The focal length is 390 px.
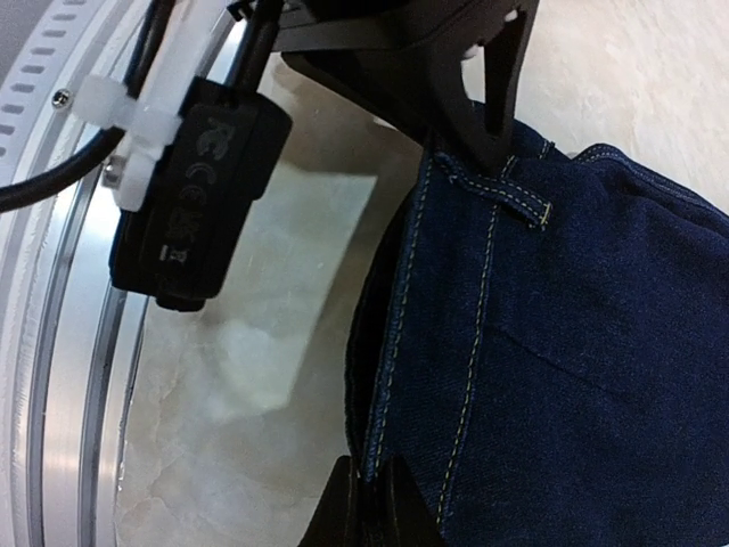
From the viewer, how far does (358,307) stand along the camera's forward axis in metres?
0.141

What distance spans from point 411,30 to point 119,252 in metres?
0.073

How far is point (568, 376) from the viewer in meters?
0.150

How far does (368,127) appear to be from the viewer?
154 mm

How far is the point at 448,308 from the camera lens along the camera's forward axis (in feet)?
0.466

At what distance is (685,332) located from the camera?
16.0 cm

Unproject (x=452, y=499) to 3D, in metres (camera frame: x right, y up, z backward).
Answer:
(0.034, -0.090, -0.133)

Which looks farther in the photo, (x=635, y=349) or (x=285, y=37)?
(x=635, y=349)

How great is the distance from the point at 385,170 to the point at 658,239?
5.76 inches

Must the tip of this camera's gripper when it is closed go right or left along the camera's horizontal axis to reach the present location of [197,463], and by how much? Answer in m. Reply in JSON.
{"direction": "left", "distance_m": 0.068}

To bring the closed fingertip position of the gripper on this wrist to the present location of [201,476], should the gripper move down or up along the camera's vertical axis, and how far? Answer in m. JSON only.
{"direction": "down", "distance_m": 0.029}

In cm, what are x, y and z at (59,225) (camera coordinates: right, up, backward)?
(-12.8, 2.0, -12.6)

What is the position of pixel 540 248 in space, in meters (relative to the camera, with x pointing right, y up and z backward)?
(0.073, 0.010, -0.153)

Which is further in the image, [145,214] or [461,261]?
[461,261]

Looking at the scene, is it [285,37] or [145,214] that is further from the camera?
[285,37]

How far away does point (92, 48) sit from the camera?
0.132 metres

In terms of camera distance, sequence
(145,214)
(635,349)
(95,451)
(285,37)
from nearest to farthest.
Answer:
(145,214) → (285,37) → (95,451) → (635,349)

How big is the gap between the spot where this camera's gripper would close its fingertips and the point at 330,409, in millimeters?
52

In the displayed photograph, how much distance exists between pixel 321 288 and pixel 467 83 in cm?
11.7

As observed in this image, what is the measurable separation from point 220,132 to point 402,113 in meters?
0.076

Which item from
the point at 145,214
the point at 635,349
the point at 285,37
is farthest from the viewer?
the point at 635,349

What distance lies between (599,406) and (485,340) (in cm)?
7.0

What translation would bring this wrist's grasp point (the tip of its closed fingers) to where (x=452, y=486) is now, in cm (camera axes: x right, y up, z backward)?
(3.2, -3.0, -4.0)

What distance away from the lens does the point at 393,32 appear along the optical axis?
6.9 centimetres

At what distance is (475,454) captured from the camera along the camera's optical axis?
0.136 meters

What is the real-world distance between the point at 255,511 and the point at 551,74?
0.256 m

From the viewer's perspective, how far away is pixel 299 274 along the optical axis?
14.4 centimetres
